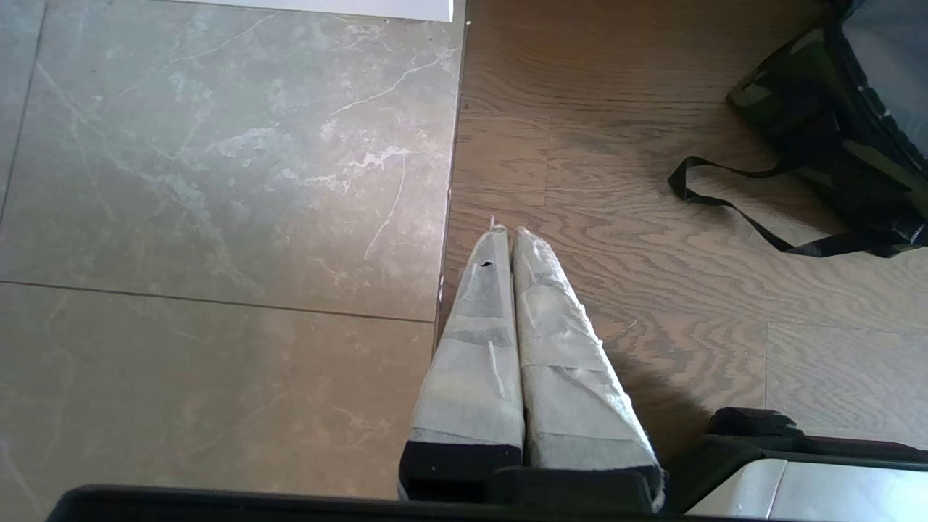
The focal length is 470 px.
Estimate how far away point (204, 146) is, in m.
0.634
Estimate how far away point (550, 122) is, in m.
0.643
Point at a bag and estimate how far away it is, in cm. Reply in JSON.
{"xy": [829, 98], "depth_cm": 50.1}
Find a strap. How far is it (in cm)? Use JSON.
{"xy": [842, 243], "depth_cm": 60.7}
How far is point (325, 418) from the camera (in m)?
0.586
